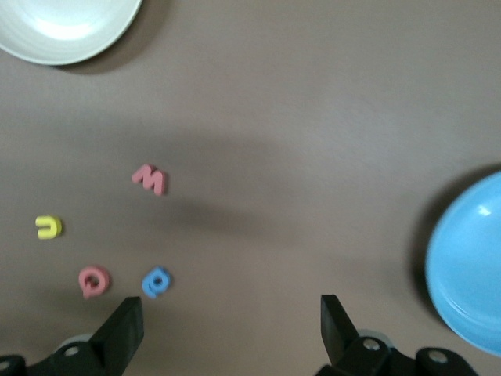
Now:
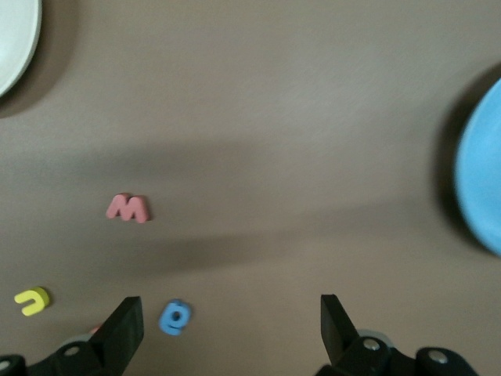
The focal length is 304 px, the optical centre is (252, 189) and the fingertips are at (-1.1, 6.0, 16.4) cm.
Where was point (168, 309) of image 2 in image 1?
[153, 272]
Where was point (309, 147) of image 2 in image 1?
[315, 179]
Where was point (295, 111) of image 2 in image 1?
[313, 145]
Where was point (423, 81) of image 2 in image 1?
[427, 156]
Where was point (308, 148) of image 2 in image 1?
[314, 179]
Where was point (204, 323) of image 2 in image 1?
[179, 296]
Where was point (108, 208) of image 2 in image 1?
[134, 173]
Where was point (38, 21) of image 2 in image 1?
[138, 7]
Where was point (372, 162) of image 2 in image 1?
[364, 210]
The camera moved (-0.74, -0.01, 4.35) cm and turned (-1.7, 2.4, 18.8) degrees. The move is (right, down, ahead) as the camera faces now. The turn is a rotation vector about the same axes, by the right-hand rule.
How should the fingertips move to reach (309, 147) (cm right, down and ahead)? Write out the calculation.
Same point in image 1: (315, 179)
Lens distortion: small
With the camera's turn undone = (315, 179) rotated by (1.7, -2.4, -18.8) degrees = (294, 153)
Disparity in x = 294 - 309 = -15 px
Pixels from centre = 294 - 252 = 42 px
Depth = (focal length · move right - pixels from centre · move ahead) / disparity = (304 · (-0.74) - 42 · 4.35) / (-15) = (-224.96 - 182.7) / (-15) = -407.66 / (-15) = 27.2 cm
Right of the camera = (x - centre x) · depth / focal length = (309 - 252) · 27.2 / 304 = 5.1 cm
Down from the camera = (y - centre y) · depth / focal length = (147 - 189) · 27.2 / 304 = -3.8 cm
Offset = (right, down, depth) - fingertips = (5.1, -3.8, 27.2) - (-1.1, 6.0, 16.4) = (6.2, -9.8, 10.8) cm
Is that point where the fingertips would close? no
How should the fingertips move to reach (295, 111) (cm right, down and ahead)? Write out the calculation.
Same point in image 1: (313, 145)
Lens distortion: small
With the camera's turn undone = (313, 145) rotated by (1.7, -2.4, -18.8) degrees = (282, 121)
Disparity in x = 282 - 295 = -13 px
Pixels from centre = 282 - 252 = 30 px
Depth = (focal length · move right - pixels from centre · move ahead) / disparity = (304 · (-0.74) - 30 · 4.35) / (-13) = (-224.96 - 130.5) / (-13) = -355.46 / (-13) = 27.3 cm
Right of the camera = (x - centre x) · depth / focal length = (295 - 252) · 27.3 / 304 = 3.9 cm
Down from the camera = (y - centre y) · depth / focal length = (111 - 189) · 27.3 / 304 = -7.0 cm
Offset = (right, down, depth) - fingertips = (3.9, -7.0, 27.3) - (-1.1, 6.0, 16.4) = (5.0, -13.0, 10.9) cm
Is that point where the fingertips would close? no
